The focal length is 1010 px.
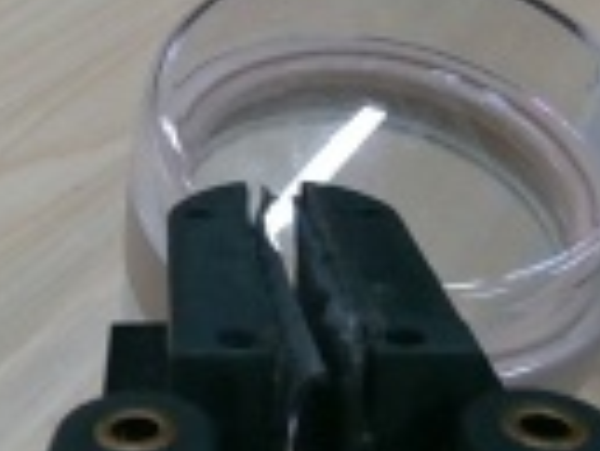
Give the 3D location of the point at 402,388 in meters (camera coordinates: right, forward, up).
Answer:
(0.007, 0.078, -0.012)

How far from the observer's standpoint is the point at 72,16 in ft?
1.138

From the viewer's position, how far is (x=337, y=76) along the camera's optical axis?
172 mm

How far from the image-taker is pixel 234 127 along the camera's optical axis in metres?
0.164

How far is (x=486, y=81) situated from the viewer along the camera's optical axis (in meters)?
0.173

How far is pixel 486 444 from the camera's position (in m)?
0.072

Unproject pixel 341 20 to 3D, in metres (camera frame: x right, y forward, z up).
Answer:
(0.007, 0.171, 0.034)

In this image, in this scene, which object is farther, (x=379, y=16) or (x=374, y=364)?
(x=379, y=16)

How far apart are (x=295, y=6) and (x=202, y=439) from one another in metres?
0.110

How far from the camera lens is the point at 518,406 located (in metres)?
0.076

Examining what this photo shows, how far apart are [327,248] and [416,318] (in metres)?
0.016

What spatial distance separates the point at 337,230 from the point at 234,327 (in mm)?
21

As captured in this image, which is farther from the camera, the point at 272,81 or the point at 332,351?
the point at 272,81

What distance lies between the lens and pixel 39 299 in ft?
0.834

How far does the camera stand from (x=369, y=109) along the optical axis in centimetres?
17.2

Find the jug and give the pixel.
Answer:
[588,113]
